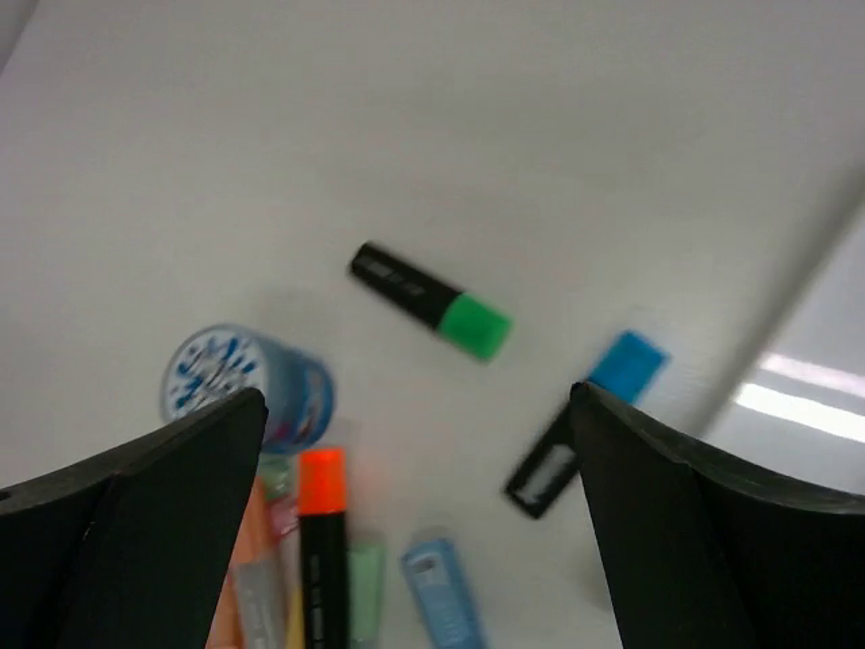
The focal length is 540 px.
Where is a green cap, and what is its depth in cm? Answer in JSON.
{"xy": [473, 325], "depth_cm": 28.8}
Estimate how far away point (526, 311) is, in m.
0.298
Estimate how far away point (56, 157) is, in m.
0.434
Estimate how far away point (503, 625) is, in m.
0.263
